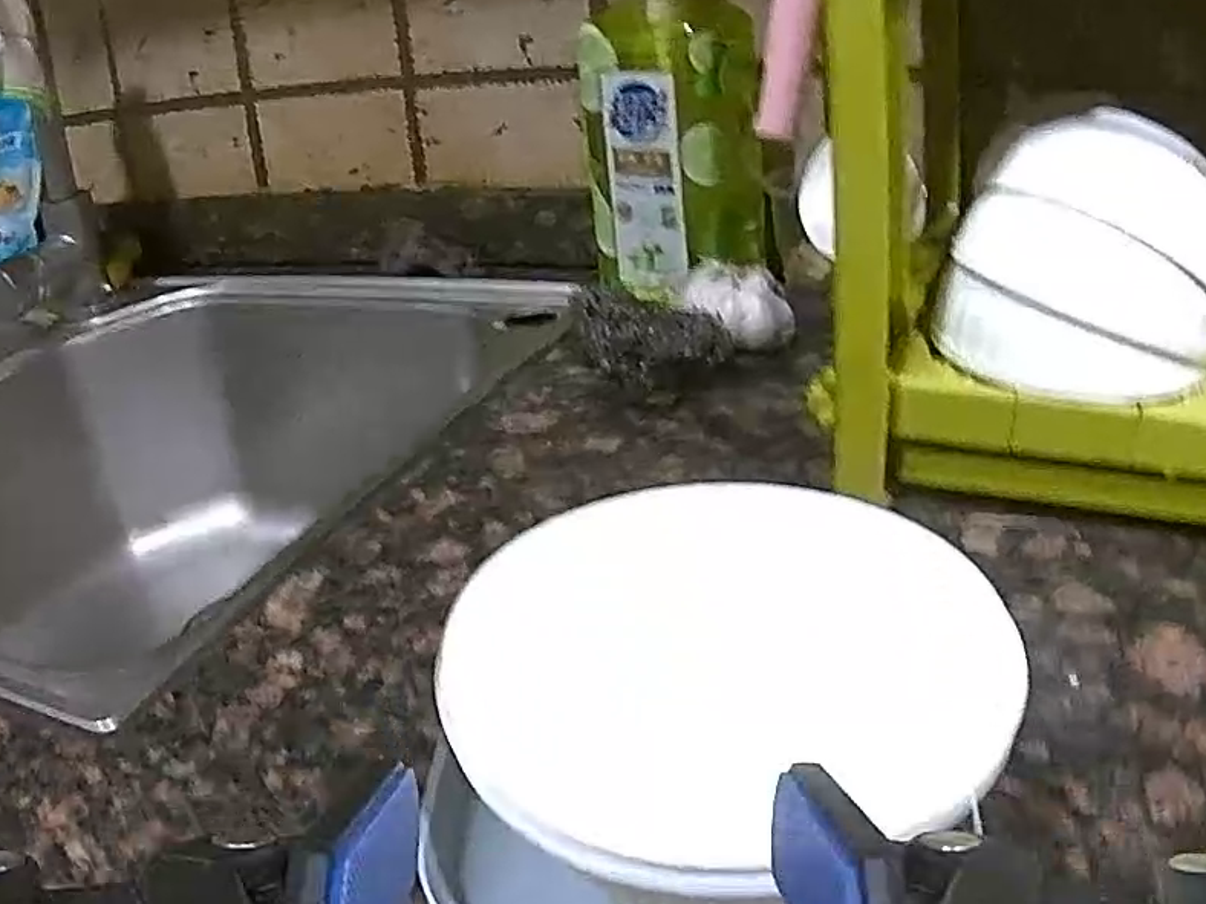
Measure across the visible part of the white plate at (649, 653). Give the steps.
True span ~ 12.4 cm
Edge pixels: (436, 689), (1026, 689)
Apparent span = 1026 - 436 = 590 px
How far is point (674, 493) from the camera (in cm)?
30.0
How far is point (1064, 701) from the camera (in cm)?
33.3
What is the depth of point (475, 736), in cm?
22.8
